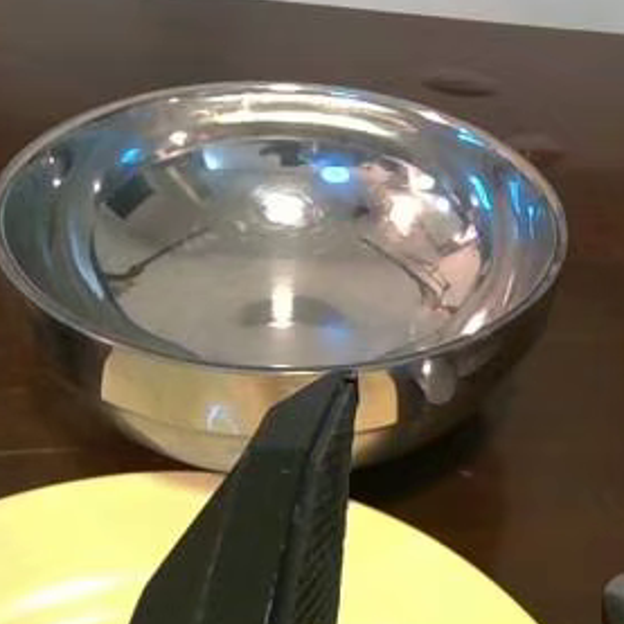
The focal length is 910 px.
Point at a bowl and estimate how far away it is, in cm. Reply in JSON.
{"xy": [217, 246], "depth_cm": 29.4}
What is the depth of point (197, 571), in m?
0.076
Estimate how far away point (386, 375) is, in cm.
21.1
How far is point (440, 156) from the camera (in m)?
0.308
